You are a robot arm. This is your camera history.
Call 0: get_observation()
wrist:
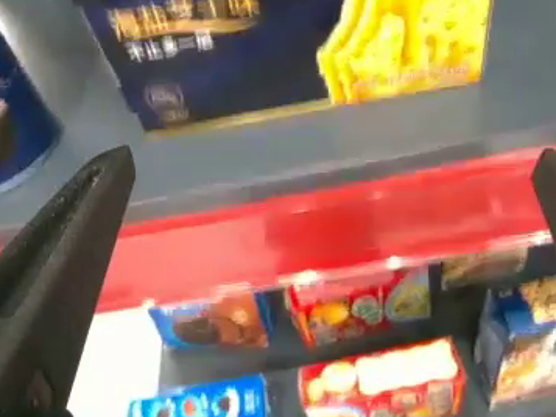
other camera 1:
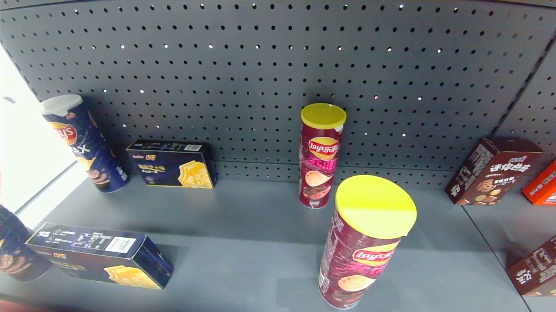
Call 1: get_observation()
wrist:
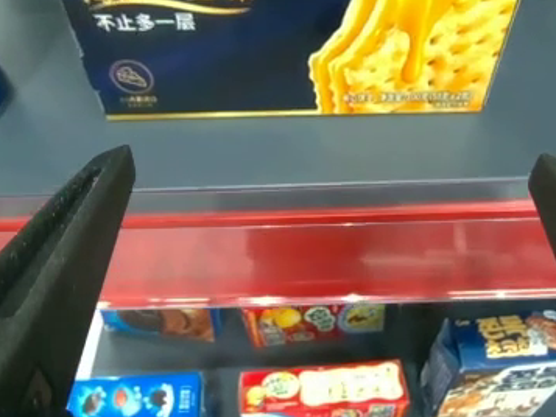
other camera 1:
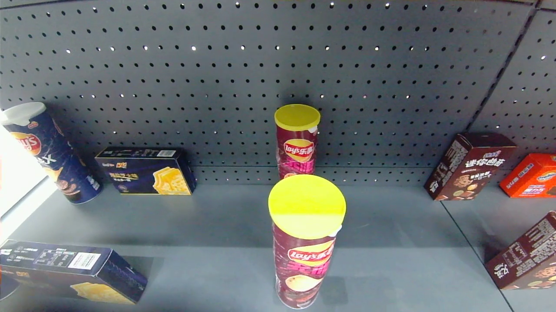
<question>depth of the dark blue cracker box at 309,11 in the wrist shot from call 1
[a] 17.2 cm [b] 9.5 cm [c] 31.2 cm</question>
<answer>a</answer>
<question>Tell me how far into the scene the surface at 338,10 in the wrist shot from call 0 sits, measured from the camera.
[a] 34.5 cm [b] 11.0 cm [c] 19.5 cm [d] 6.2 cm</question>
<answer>c</answer>
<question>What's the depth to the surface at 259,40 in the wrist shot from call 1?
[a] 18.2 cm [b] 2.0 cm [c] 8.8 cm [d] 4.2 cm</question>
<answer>a</answer>
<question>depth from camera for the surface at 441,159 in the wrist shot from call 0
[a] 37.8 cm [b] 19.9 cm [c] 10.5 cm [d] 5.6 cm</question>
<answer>b</answer>
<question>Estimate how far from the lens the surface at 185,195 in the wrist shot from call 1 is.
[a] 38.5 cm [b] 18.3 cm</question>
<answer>b</answer>
